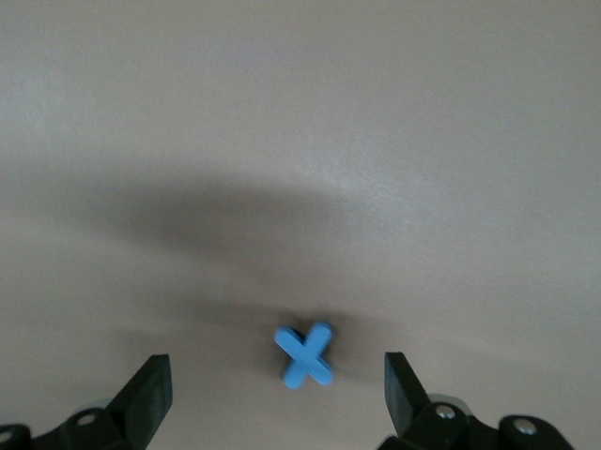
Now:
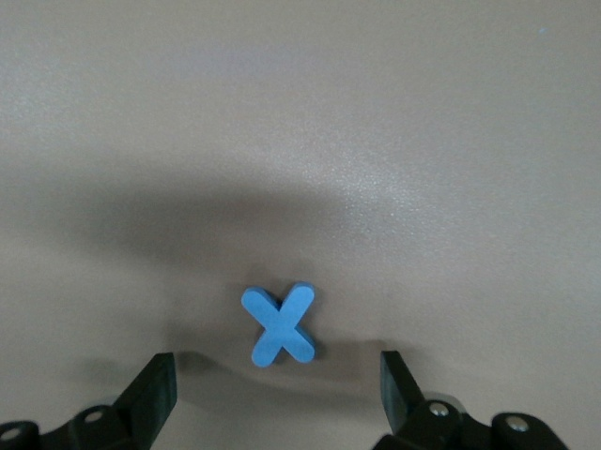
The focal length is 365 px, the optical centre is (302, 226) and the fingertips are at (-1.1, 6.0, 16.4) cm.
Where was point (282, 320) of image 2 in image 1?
[306, 353]
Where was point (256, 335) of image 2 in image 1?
[285, 363]
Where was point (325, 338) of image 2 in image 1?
[341, 364]
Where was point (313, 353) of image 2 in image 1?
[331, 377]
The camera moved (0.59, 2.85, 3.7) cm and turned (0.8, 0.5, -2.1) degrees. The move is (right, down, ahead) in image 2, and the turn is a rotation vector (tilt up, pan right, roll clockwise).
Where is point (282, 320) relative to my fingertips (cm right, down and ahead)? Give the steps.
In image 1: (306, 353)
Lens distortion: small
Without the rotation = (306, 353) rotated by (-0.8, -0.5, 2.1) degrees = (298, 359)
Shift in y = 359 - 320 = 39 px
Pixels from centre = 359 - 226 = 133 px
Depth = (focal length × move down - pixels from centre × move ahead) / shift = (365 × 2.85 - 133 × 3.7) / 39 = (1040.25 - 492.1) / 39 = 548.15 / 39 = 14.1 cm
Right of the camera = (x - centre x) × depth / focal length = (282 - 302) × 14.1 / 365 = -0.8 cm
Down from the camera = (y - centre y) × depth / focal length = (320 - 226) × 14.1 / 365 = 3.6 cm
From the fingertips = (right, down, depth) - fingertips = (-0.8, 3.6, 14.1) - (-1.1, 6.0, 16.4) = (0.3, -2.4, -2.3) cm
Between the fingers? no
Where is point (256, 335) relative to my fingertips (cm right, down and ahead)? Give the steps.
In image 1: (285, 363)
Lens distortion: small
Without the rotation = (285, 363) rotated by (-0.8, -0.5, 2.1) degrees = (277, 368)
Shift in y = 368 - 335 = 33 px
Pixels from centre = 368 - 226 = 142 px
Depth = (focal length × move down - pixels from centre × move ahead) / shift = (365 × 2.85 - 142 × 3.7) / 33 = (1040.25 - 525.4) / 33 = 514.85 / 33 = 15.6 cm
Right of the camera = (x - centre x) × depth / focal length = (256 - 302) × 15.6 / 365 = -2.0 cm
Down from the camera = (y - centre y) × depth / focal length = (335 - 226) × 15.6 / 365 = 4.7 cm
From the fingertips = (right, down, depth) - fingertips = (-2.0, 4.7, 15.6) - (-1.1, 6.0, 16.4) = (-0.9, -1.3, -0.8) cm
Between the fingers? maybe
